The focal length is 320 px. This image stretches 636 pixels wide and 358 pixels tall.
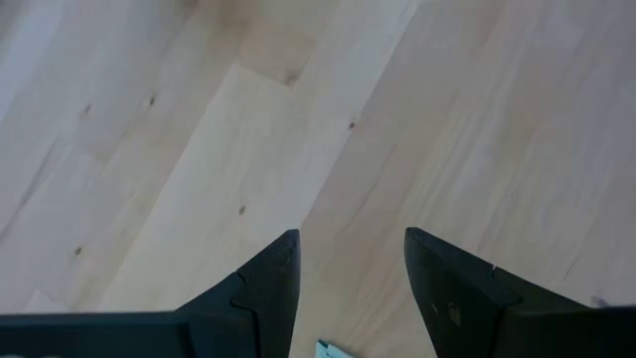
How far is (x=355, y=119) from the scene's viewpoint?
20.5cm

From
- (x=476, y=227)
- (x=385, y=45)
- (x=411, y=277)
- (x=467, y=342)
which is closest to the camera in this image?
(x=467, y=342)

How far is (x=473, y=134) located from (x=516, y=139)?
24mm

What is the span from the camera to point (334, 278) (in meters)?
0.194

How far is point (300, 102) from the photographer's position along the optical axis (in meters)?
0.212

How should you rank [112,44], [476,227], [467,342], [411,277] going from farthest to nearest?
1. [112,44]
2. [476,227]
3. [411,277]
4. [467,342]

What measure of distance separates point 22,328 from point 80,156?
0.242m

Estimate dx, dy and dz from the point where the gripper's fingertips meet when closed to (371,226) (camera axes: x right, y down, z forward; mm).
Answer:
(21, 7, 86)

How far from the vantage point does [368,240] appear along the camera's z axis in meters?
0.194

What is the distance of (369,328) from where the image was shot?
0.187 m

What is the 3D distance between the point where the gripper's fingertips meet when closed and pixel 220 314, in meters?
0.060

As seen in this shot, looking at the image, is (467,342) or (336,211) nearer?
(467,342)

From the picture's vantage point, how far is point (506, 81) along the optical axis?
19.5 cm

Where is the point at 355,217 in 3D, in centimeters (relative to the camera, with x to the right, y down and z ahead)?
(2.1, 2.1, 19.7)

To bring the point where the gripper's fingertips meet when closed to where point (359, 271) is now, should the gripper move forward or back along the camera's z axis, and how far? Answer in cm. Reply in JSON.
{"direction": "forward", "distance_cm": 8.3}

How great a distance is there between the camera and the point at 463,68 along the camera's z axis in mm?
200

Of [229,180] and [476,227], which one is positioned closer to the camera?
[476,227]

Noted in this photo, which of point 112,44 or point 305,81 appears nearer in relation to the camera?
point 305,81

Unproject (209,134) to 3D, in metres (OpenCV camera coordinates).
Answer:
(-0.076, -0.033, 0.218)

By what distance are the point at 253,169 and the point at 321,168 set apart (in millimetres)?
44

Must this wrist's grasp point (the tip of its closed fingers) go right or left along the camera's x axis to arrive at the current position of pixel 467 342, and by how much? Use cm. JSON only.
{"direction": "right", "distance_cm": 2.2}

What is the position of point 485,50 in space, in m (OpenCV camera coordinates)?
(0.103, -0.083, 0.199)

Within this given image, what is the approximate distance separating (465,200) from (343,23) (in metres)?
0.139

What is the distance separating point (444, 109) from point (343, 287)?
12.5 centimetres

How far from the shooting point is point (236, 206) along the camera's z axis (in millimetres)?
209

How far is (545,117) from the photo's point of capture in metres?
0.189
